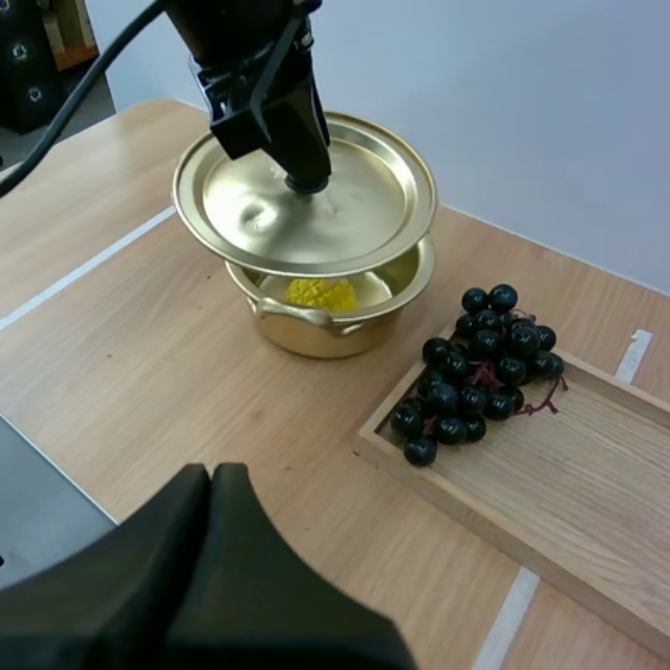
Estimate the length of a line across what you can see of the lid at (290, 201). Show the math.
Physical size ≈ 17.0 cm
Edges: (185, 221), (431, 176)
Size in pixels = √((431 − 185)² + (221 − 176)²) = 250 px
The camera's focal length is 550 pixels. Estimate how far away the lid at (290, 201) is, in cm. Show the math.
Depth = focal length × physical size / size in pixels = 550 × 17.0 / 250 = 37.4 cm
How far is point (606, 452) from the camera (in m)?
0.37
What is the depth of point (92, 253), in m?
0.54
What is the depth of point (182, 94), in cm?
73.8
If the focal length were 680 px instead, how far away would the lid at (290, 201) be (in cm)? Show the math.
Depth = focal length × physical size / size in pixels = 680 × 17.0 / 250 = 46.2 cm
